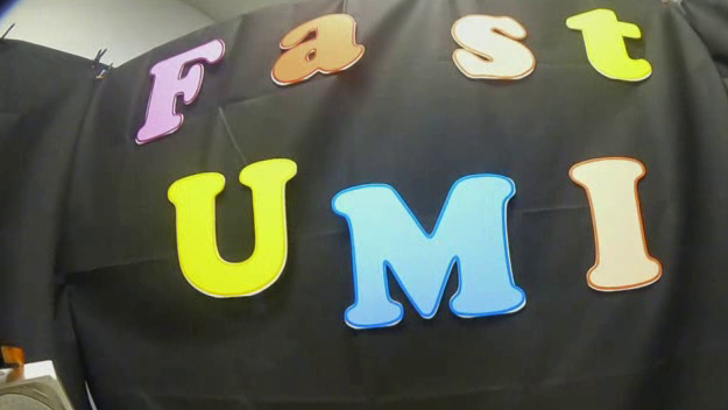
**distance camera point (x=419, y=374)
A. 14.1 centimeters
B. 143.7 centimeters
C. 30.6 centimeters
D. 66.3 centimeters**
D

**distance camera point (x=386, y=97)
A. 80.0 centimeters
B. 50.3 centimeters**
A

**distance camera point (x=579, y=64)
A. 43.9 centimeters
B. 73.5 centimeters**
B

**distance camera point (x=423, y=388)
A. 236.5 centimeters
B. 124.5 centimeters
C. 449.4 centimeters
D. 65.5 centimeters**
D

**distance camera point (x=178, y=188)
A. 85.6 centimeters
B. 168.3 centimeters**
A

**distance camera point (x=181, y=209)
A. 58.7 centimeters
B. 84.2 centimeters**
B

